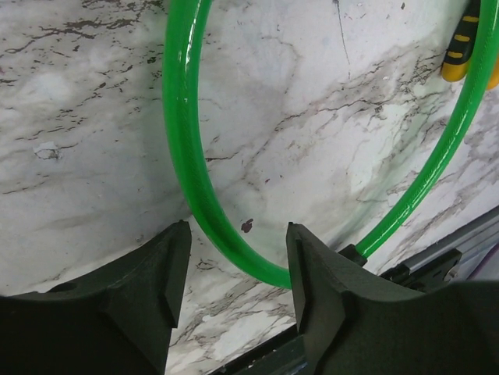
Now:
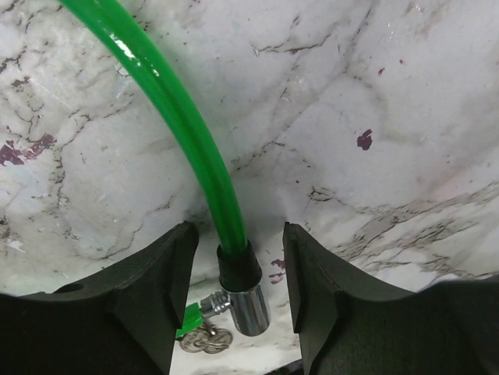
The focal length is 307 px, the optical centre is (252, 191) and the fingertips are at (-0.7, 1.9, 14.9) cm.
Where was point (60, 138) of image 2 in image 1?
out of view
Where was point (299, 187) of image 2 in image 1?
[190, 259]
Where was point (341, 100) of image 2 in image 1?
[236, 197]
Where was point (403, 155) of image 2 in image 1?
[270, 236]
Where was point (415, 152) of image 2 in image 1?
[279, 235]
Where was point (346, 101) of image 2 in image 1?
[239, 198]
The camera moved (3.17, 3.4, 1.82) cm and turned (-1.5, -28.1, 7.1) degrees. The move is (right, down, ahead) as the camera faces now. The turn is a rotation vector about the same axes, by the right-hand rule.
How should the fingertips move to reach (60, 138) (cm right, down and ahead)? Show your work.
Same point in image 1: out of view, so can't triangulate
Estimated depth ≈ 12.2 cm
Right of the camera = (x - centre x) * depth / focal length = (60 - 252) * 12.2 / 307 = -7.6 cm
Down from the camera = (y - centre y) * depth / focal length = (138 - 191) * 12.2 / 307 = -2.1 cm
From the fingertips = (right, down, depth) - fingertips = (-7.6, -2.1, 12.2) - (-0.7, 1.9, 14.9) = (-6.9, -4.0, -2.7) cm
If I closed now, would that point be between the fingertips? no
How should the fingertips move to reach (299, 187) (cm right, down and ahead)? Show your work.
Same point in image 1: (190, 259)
Lens distortion: small
With the camera's turn undone = (190, 259) rotated by (1.5, 28.1, -7.1) degrees = (352, 250)
Parallax in y = 250 - 187 = 63 px
Pixels from centre = 250 - 191 = 59 px
Depth = (focal length * move down - pixels from centre * move ahead) / parallax = (307 * 3.4 - 59 * 1.82) / 63 = (1043.8 - 107.38) / 63 = 936.42 / 63 = 14.9 cm
Right of the camera = (x - centre x) * depth / focal length = (299 - 252) * 14.9 / 307 = 2.3 cm
Down from the camera = (y - centre y) * depth / focal length = (187 - 191) * 14.9 / 307 = -0.2 cm
From the fingertips = (right, down, depth) - fingertips = (2.3, -0.2, 14.9) - (-0.7, 1.9, 14.9) = (3.0, -2.1, 0.0) cm
If I closed now, would that point be between the fingertips? maybe
